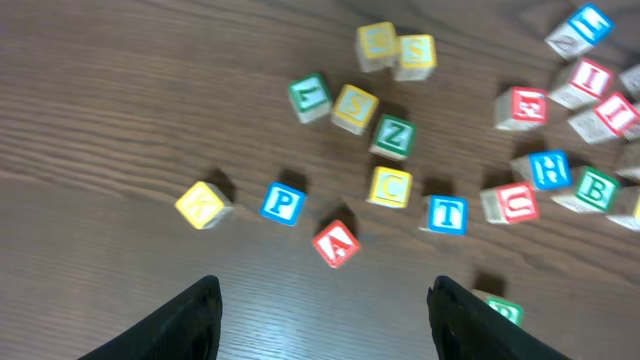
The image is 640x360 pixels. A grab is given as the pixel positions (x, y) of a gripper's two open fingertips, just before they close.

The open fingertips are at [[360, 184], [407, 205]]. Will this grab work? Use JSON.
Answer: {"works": true}

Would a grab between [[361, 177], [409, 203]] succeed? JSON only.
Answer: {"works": true}

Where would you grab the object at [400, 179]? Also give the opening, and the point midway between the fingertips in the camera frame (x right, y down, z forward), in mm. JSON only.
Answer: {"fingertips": [[357, 182], [413, 196]], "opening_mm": 52, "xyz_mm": [58, 8, 298]}

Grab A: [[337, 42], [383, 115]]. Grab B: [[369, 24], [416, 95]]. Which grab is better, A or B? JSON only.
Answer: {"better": "B", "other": "slips"}

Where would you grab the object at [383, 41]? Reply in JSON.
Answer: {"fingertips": [[383, 86], [398, 30]]}

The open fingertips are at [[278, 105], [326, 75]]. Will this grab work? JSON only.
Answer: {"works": true}

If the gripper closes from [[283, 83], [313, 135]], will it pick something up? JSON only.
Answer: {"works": true}

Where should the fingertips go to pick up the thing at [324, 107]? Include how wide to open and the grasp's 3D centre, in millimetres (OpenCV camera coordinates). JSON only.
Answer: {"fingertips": [[284, 115], [335, 91]], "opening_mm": 53, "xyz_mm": [-12, -73, 308]}

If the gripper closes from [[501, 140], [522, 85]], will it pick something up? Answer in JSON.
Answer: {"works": true}

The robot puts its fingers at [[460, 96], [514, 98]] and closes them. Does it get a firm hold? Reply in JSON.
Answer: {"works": false, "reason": "finger_hits_object"}

